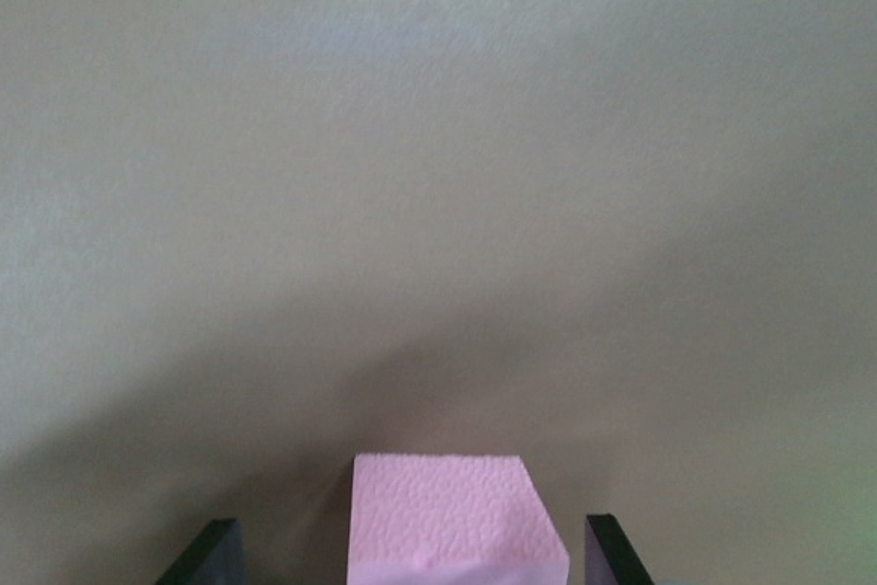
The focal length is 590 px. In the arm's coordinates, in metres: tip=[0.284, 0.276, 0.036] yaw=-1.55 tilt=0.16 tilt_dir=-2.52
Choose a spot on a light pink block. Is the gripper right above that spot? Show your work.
Light pink block: pixel (458, 557)
Going straight down, the gripper lands at: (415, 518)
Error right in the picture ≈ 0.011 m
Error up in the picture ≈ -0.005 m
Picture right, in the arm's axes = (cos(yaw), sin(yaw)) = (cos(-1.55), sin(-1.55)) = (0.021, -1.000)
Picture up, in the arm's axes = (-sin(yaw), cos(yaw)) = (1.000, 0.021)
Move = error right × picture right + error up × picture up = 0.011 × (0.021, -1.000) + (-0.005) × (1.000, 0.021) = (-0.005, -0.011) m
Target = tip + move = (0.284, 0.276) + (-0.005, -0.011) = (0.279, 0.265) m
Distance to move = √((-0.005)² + (-0.011)²) = 0.012 m
Lined up (within 0.02 m)? 0.012 < 0.02, so yes
